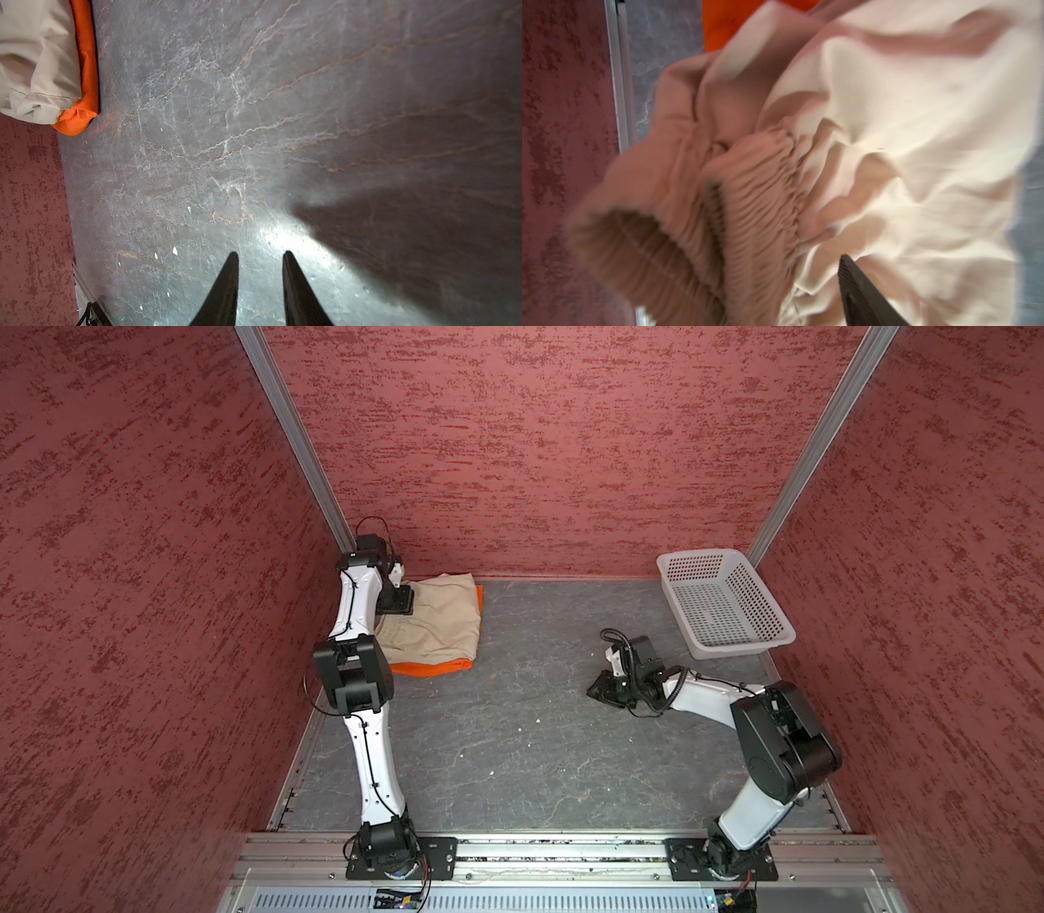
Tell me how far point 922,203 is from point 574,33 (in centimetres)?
35.7

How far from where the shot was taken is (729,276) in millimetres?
74

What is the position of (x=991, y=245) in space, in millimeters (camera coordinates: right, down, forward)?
(147, 54, 128)

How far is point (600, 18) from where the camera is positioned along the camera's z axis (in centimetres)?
21.8

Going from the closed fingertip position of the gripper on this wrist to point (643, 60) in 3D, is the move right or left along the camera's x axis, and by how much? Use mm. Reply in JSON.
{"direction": "left", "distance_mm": 138}

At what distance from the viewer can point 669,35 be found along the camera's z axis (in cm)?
18.1

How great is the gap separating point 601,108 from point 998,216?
38.8 centimetres

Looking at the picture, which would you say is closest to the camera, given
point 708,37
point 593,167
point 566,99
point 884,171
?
point 884,171

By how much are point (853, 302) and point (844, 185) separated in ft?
0.201

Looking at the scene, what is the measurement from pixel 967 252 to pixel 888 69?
142 mm

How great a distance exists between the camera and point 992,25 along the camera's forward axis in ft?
0.278

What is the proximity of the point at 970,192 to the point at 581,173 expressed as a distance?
13.97 inches

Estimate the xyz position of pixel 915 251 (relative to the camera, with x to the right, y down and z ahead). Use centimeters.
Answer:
(10.1, 6.4, 13.9)

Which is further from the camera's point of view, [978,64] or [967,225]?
[967,225]

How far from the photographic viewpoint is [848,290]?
8.1 centimetres

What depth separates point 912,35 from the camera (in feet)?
0.281

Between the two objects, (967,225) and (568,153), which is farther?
(568,153)

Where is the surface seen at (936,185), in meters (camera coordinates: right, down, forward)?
(0.106, 0.015, 0.125)

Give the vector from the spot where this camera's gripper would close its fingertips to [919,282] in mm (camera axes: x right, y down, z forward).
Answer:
(107, 36, 47)

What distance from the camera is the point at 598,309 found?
0.211 meters

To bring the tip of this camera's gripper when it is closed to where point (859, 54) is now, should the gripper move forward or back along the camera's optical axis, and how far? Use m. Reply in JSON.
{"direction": "back", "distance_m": 0.017}

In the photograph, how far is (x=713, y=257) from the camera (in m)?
0.077

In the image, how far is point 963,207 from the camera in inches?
5.15

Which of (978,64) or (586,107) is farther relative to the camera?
(586,107)

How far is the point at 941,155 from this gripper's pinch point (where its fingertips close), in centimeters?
11.9

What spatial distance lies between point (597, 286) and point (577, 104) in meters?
0.193

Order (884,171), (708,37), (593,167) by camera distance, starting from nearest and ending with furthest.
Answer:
(884,171)
(708,37)
(593,167)
